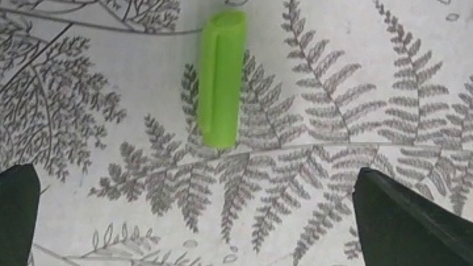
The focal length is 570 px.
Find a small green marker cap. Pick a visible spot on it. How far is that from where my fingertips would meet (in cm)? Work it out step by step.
Where the fingertips would meet: pixel (198, 179), depth ≈ 14.9 cm
Small green marker cap: pixel (225, 32), depth ≈ 16.5 cm
Forward = object depth - fingertip depth = 16.5 - 14.9 = 1.6 cm
Right of the fingertips ≈ 0.8 cm
Down from the fingertips ≈ -4.1 cm
Straight-line distance = sqrt(forward^2 + right^2 + down^2) = sqrt(1.6^2 + 0.8^2 + (-4.1)^2) = 4.5 cm
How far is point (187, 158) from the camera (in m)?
0.188
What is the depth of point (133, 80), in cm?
17.4
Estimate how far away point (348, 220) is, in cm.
21.0
